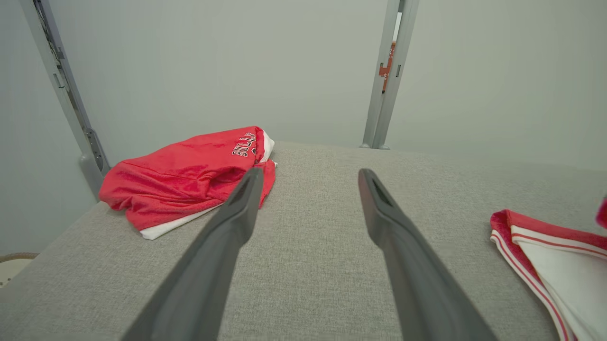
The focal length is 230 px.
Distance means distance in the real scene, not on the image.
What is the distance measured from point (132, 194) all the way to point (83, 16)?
2.401 ft

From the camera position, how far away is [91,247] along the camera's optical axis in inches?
9.34

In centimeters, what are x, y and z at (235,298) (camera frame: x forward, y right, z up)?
(19.8, -5.9, -11.8)

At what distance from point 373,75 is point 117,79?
80.3 cm

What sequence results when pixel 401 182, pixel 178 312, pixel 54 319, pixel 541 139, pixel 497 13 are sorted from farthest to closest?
pixel 541 139 > pixel 497 13 > pixel 401 182 > pixel 54 319 > pixel 178 312

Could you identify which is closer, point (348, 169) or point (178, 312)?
point (178, 312)

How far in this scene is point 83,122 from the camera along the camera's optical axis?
30.76 inches

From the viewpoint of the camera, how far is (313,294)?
203mm

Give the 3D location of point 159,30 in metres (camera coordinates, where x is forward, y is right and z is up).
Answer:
(0.648, -0.416, 0.381)

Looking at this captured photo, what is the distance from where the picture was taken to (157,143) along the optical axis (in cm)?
82.3

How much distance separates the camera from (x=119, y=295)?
19.5 cm

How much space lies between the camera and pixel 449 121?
74.1 centimetres

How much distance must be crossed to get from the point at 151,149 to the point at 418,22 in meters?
0.954

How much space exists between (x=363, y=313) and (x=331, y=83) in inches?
24.95

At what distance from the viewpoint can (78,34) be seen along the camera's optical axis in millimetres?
652

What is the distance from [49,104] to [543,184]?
103.6 centimetres

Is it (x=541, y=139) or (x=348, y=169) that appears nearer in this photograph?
(x=348, y=169)

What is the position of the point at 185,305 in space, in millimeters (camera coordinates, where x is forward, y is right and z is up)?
(53, -28, -34)

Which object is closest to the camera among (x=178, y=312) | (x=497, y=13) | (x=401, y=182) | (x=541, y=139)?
(x=178, y=312)

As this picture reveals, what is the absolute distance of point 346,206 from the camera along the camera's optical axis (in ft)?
0.978

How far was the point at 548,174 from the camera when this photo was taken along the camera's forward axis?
1.365 feet

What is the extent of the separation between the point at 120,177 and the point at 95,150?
74.9cm
